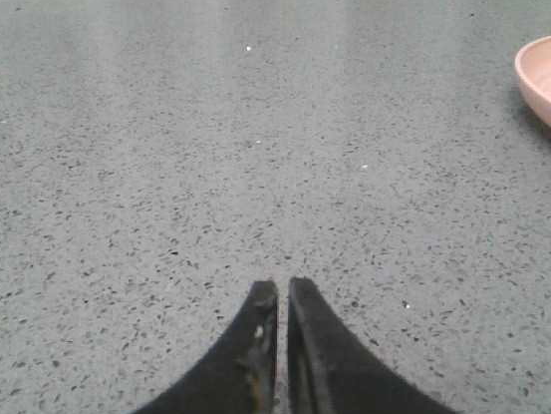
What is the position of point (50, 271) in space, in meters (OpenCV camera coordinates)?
(-0.088, 0.025, 0.194)

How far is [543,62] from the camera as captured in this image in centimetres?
33.1

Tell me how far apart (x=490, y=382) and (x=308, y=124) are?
0.187m

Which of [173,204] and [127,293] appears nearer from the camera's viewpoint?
[127,293]

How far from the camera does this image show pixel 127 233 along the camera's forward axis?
0.213 meters

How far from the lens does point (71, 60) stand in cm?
39.8

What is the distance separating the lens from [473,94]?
13.09 inches

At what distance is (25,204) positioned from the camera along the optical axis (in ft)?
0.764

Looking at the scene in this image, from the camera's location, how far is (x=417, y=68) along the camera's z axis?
376 mm

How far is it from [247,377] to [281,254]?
13.0 centimetres

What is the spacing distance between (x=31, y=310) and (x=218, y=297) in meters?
0.066

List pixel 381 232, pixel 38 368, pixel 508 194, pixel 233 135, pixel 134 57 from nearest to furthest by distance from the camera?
1. pixel 38 368
2. pixel 381 232
3. pixel 508 194
4. pixel 233 135
5. pixel 134 57

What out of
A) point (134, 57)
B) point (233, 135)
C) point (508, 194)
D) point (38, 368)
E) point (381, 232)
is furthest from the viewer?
point (134, 57)

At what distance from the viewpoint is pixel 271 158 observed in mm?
266

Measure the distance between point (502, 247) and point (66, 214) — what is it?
190 millimetres

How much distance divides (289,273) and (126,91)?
21.6 centimetres

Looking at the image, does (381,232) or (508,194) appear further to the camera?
(508,194)

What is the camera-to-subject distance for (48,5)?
21.52 inches

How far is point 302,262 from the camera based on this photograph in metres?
0.197

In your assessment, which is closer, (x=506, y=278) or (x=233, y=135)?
(x=506, y=278)

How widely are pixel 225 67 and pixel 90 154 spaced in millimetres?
152

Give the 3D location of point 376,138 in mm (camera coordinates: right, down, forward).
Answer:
(58, -40, 283)

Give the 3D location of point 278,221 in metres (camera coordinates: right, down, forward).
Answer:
(0.001, 0.007, 0.219)
